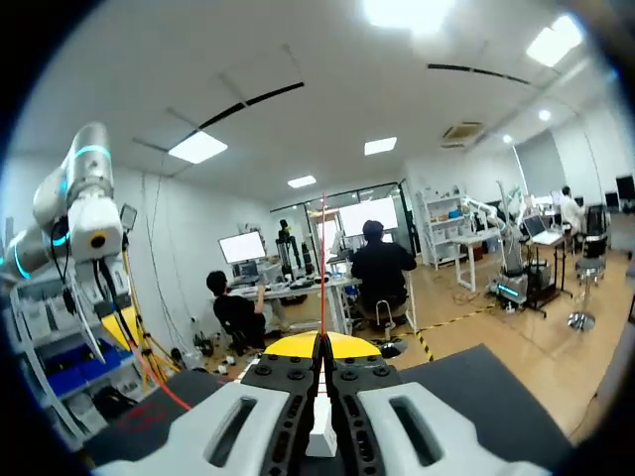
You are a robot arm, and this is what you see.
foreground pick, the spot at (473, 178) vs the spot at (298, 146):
the spot at (298, 146)
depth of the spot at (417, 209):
4.53 meters
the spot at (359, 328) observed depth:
2.44 meters
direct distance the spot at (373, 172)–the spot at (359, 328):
4.08 meters
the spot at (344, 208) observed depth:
2.32 meters
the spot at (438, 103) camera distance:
2.05 meters
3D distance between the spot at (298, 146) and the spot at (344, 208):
1.48 meters
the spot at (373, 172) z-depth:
5.14 meters
